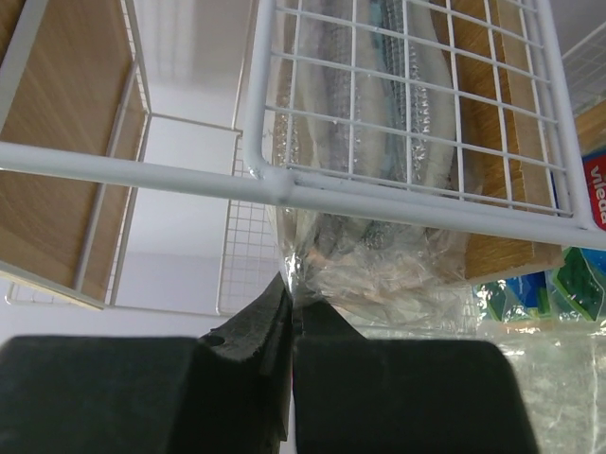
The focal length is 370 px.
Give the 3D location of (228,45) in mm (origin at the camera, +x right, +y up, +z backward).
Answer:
(-71, 156, -321)

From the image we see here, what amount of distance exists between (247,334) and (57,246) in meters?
0.176

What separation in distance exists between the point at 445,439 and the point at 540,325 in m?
0.312

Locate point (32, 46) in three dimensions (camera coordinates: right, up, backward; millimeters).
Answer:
(-119, 76, -157)

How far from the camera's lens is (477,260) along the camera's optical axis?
4.13 inches

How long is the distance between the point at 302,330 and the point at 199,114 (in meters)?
0.371

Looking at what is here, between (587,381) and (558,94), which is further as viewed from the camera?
(587,381)

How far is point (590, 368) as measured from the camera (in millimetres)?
317

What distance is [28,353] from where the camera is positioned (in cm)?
3.3

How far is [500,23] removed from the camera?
10.5cm

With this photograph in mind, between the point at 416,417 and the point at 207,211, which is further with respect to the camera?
the point at 207,211

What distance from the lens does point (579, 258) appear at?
0.258m

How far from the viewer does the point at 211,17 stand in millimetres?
294

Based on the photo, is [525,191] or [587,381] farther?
[587,381]

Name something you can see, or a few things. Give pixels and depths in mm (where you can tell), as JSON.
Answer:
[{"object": "shelf", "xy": [407, 198], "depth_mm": 73}, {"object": "silvery grey pack", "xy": [379, 250]}]

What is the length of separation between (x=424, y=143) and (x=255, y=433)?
0.071 m

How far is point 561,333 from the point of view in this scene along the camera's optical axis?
0.890 feet

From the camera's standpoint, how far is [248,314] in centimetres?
9.2
